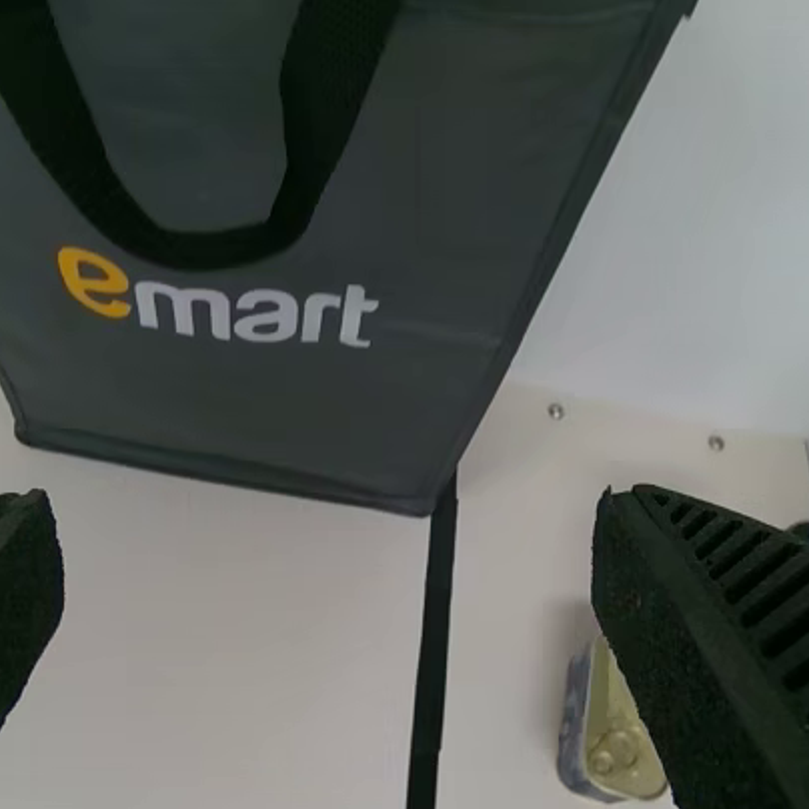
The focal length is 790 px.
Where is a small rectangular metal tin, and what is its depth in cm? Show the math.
Position in the image: (623, 751)
Endpoints: (568, 672), (623, 799)
Apparent span = √((623 − 568)² + (799 − 672)²) = 138 px
Physical span ≈ 8.6 cm
Distance from the camera = focal length × physical span ÷ apparent span = 790 × 8.6 ÷ 138 = 49.2 cm
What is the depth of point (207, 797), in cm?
45.4
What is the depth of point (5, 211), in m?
0.34
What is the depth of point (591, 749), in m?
0.46
